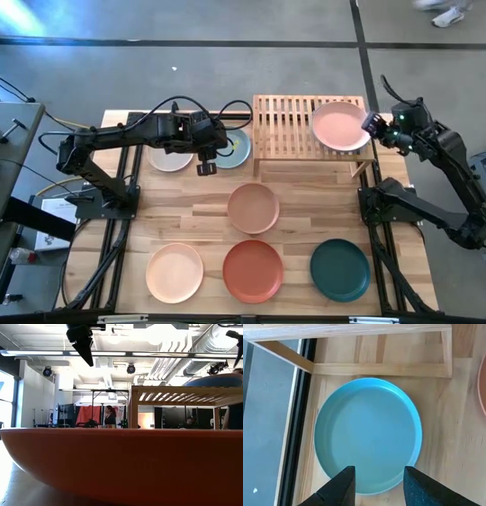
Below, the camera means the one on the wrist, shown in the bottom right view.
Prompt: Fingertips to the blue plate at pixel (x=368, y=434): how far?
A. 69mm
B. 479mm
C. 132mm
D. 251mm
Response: D

